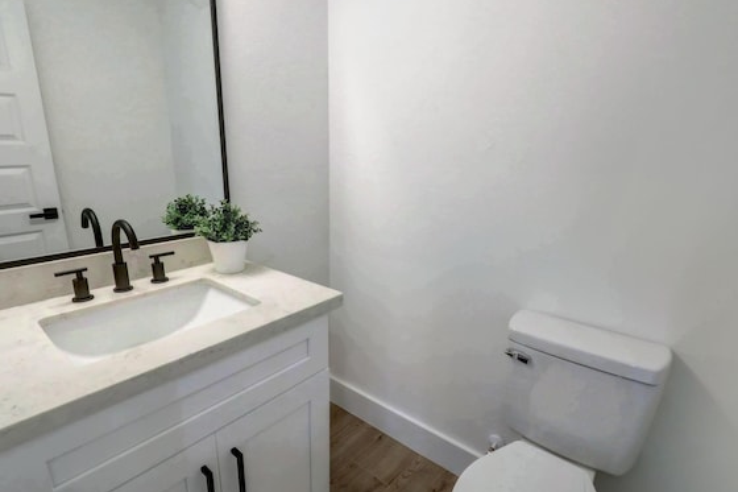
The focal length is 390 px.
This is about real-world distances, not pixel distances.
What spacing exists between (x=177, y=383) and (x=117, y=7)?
1.05m

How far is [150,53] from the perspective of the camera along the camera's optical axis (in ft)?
3.84

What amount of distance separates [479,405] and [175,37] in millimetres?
1644

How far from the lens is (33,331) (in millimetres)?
864

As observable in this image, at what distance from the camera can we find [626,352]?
3.30 feet

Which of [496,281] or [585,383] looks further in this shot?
[496,281]

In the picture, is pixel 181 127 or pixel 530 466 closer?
pixel 530 466

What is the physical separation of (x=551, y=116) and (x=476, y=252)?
48cm

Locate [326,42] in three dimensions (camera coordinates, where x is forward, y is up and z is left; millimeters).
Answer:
(1589, 827, 174)

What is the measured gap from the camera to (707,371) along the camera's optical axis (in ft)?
3.29

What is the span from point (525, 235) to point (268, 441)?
973mm

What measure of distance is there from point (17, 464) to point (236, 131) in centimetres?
112

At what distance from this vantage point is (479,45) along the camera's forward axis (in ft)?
3.97

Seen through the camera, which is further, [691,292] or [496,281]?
[496,281]

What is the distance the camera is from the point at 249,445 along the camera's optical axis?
0.98 metres

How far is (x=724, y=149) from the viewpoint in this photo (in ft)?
2.99

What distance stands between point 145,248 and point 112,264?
0.39 feet

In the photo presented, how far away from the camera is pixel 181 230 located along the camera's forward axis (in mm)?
1316

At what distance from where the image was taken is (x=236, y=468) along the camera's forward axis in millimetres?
959

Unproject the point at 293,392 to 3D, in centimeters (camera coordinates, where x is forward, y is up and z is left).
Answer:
(105, -40, 21)

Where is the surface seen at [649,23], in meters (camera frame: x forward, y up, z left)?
(0.95, 0.54, -0.68)
